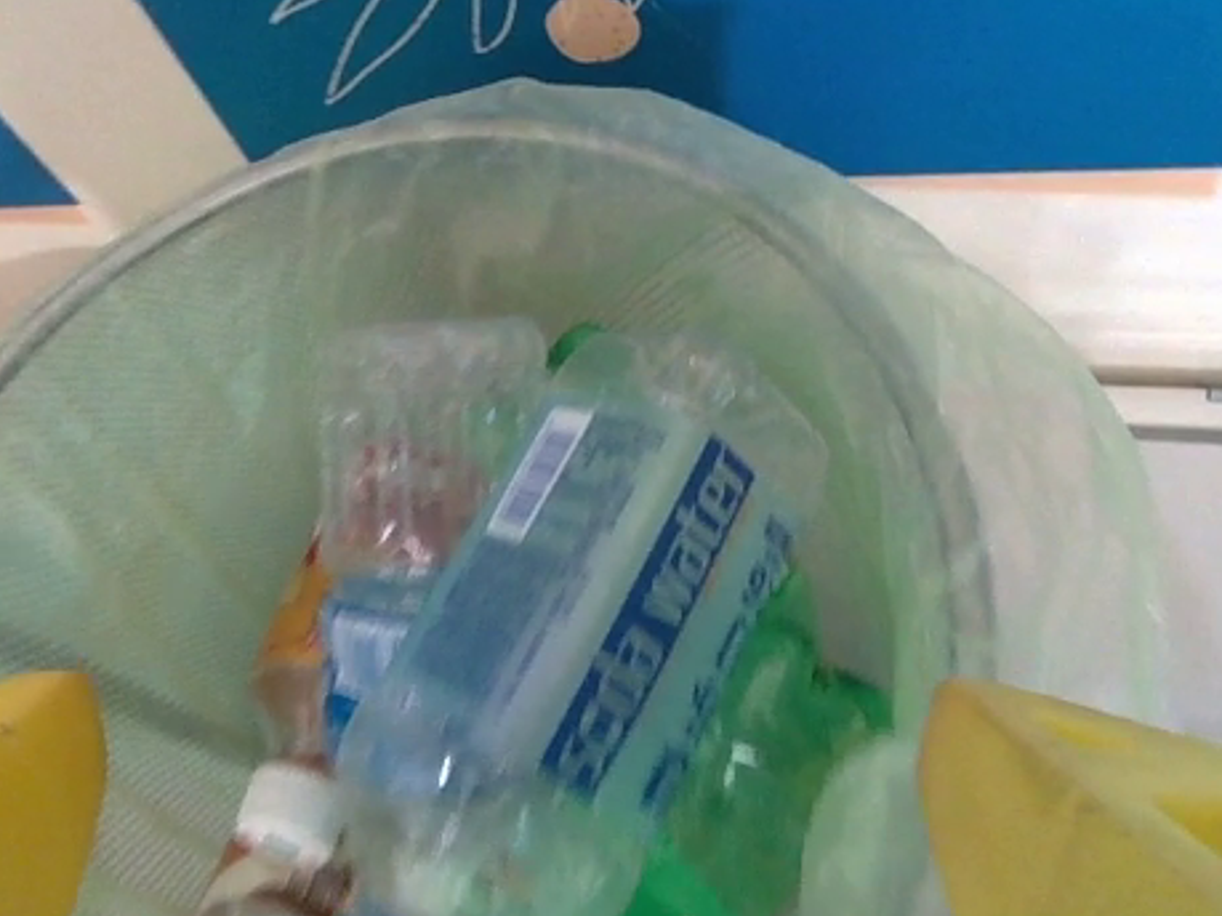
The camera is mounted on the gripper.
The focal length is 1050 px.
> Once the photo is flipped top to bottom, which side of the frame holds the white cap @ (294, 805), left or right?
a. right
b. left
b. left
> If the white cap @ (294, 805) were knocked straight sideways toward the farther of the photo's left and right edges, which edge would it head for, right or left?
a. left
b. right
b. right
